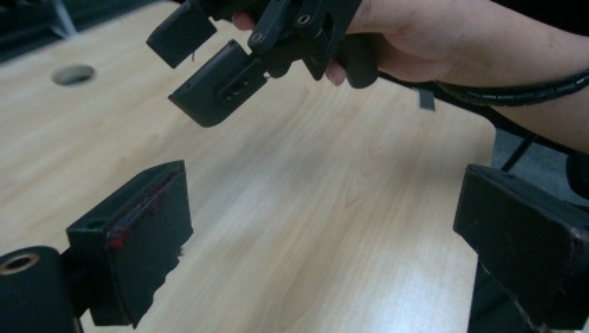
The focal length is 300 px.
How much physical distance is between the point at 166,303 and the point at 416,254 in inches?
8.40

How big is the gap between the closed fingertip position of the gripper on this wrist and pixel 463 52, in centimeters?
14.9

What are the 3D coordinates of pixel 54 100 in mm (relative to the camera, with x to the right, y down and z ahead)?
(-289, -80, 360)

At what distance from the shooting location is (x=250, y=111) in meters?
0.379

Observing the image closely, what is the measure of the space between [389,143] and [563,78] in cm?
17.5

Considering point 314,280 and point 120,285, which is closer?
point 120,285

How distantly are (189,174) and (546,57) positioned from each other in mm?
307

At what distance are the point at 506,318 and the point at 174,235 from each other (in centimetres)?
32.8

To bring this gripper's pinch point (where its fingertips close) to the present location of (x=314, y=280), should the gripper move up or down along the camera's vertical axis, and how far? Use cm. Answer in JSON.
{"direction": "down", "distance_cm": 8.7}

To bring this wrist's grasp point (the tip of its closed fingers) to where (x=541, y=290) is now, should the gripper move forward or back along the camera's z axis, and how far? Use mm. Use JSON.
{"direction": "back", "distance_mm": 49}

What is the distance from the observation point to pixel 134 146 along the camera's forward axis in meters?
0.324

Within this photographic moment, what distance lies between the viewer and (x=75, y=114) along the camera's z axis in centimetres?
34.8

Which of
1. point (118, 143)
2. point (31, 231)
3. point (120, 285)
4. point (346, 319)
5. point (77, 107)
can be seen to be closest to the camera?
point (120, 285)

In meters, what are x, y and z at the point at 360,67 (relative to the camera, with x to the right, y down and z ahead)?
(0.047, -0.071, 0.216)

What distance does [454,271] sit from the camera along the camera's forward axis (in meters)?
0.265

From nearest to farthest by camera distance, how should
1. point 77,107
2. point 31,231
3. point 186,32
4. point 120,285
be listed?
point 120,285
point 186,32
point 31,231
point 77,107

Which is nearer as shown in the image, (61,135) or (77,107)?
(61,135)

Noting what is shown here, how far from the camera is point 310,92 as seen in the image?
16.35 inches

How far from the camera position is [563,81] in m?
0.207

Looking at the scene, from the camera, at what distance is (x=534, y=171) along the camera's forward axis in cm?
119.8

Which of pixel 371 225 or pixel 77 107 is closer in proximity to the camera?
pixel 371 225

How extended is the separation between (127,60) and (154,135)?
0.168 m

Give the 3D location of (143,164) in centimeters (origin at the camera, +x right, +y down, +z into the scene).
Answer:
(-15.6, -0.2, 31.0)

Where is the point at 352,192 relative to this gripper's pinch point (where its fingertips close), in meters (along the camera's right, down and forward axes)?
(0.050, 0.019, 0.199)

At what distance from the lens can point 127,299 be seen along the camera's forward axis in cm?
6.4

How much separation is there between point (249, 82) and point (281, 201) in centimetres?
17.4

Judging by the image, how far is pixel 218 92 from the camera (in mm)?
134
